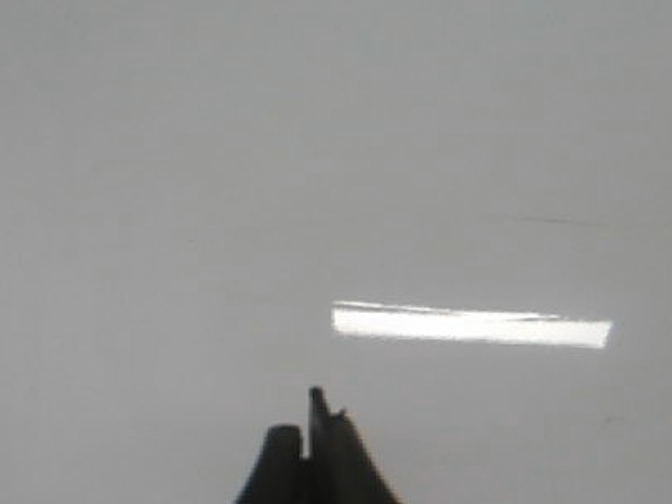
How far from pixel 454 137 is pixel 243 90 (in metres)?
0.115

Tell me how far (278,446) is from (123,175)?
356mm

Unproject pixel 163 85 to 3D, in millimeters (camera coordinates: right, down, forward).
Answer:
(-94, -91, 445)

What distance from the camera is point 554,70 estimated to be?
0.427 meters

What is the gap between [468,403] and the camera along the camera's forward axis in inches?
16.27

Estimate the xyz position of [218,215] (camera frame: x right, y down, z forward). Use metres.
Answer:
(-0.063, -0.020, 0.436)

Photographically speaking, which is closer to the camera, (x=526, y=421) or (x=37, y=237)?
(x=526, y=421)

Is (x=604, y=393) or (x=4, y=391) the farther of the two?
(x=4, y=391)

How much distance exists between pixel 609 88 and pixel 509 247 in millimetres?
94

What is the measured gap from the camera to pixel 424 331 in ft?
1.374

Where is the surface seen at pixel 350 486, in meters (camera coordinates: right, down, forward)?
(0.002, 0.027, 0.093)

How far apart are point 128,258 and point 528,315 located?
21.1 cm

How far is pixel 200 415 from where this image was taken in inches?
16.76

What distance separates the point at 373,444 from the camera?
41.5cm

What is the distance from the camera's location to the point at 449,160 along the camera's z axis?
427 millimetres

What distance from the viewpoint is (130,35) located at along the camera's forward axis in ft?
1.473

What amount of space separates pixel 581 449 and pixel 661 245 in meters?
0.108

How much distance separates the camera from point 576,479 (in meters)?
0.405

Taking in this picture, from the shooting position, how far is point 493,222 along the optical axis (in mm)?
422

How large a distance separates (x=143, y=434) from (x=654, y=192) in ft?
0.945
